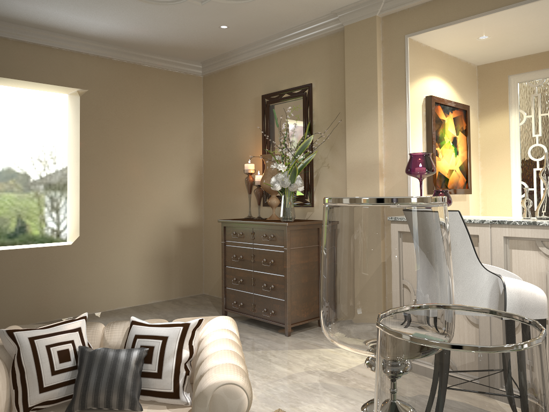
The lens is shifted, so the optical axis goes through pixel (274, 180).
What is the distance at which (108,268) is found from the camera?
4.22 metres

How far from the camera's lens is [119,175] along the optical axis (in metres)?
4.32

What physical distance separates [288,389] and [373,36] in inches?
92.8

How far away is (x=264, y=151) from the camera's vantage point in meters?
4.20

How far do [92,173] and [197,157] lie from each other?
111 centimetres

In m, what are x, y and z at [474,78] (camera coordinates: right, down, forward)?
(1.65, -0.84, 3.91)

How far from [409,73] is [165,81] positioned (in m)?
2.48

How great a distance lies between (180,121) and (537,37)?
10.4ft

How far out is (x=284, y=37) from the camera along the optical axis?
4.03 m

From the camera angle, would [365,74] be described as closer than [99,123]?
Yes

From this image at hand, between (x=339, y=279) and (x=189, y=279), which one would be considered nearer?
(x=339, y=279)

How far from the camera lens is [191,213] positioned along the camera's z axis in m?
4.84

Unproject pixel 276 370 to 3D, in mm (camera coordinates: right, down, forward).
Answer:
(14, 1089, 2718)

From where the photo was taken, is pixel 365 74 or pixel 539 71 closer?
pixel 365 74

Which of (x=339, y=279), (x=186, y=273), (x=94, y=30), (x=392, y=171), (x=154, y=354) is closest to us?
(x=339, y=279)

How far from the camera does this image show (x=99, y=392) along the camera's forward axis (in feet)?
4.60

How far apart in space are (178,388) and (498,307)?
1204 millimetres

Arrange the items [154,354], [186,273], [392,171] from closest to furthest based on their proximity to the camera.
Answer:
[154,354], [392,171], [186,273]

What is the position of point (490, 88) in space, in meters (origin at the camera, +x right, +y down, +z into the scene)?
(1.76, -0.75, 3.87)

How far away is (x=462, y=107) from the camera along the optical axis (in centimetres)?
363

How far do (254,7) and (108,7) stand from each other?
3.45 ft

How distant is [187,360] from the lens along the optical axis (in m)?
1.53

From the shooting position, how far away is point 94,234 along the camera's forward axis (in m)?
4.14
